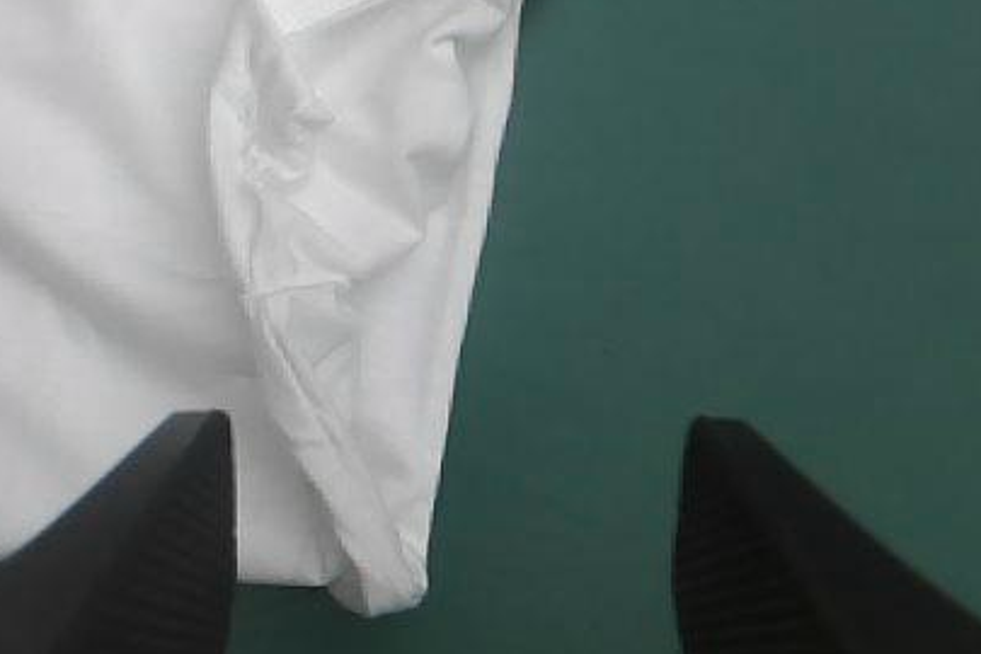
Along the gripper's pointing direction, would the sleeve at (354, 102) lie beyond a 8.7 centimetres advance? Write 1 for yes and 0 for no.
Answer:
1
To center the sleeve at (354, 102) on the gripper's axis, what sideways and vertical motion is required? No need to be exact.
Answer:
left 3 centimetres, down 2 centimetres
